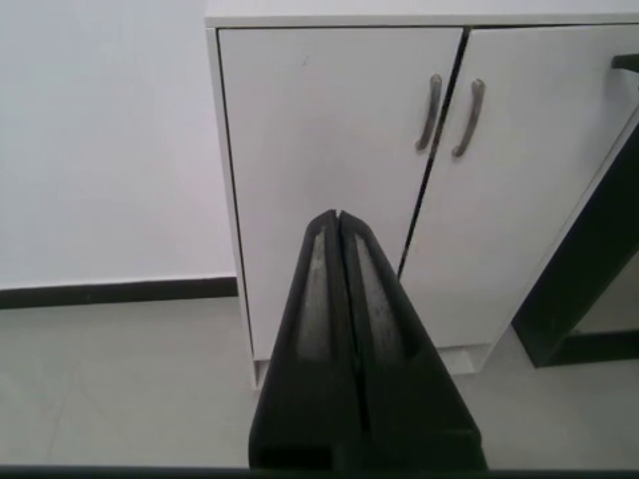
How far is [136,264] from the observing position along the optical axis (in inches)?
44.19

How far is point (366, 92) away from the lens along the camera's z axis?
525mm

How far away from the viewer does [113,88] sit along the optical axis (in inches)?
31.17

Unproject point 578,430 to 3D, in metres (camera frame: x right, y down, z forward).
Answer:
(0.631, 0.467, 1.074)

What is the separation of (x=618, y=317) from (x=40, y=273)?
1437 millimetres

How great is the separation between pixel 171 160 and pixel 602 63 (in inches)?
29.97

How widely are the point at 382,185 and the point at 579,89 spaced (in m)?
0.280

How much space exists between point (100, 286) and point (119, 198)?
0.317m

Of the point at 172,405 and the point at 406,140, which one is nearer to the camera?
the point at 406,140

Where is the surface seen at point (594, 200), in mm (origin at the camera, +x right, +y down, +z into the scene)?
(575, -82, 931)

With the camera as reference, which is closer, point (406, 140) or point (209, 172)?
point (406, 140)

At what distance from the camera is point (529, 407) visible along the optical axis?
1.104 m

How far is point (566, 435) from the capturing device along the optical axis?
1064 mm

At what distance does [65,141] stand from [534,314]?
46.45 inches

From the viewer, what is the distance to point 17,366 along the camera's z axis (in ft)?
3.494

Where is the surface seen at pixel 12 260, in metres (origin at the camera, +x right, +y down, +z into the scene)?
(-0.771, 0.052, 1.059)

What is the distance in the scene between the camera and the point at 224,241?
1.089 m

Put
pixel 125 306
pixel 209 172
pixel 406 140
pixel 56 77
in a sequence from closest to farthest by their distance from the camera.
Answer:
1. pixel 406 140
2. pixel 56 77
3. pixel 209 172
4. pixel 125 306

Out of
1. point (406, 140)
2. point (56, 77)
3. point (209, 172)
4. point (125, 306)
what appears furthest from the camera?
point (125, 306)

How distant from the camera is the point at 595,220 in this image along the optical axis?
936 mm

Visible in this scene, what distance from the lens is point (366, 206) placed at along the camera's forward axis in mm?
663

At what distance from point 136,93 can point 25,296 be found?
0.703 m
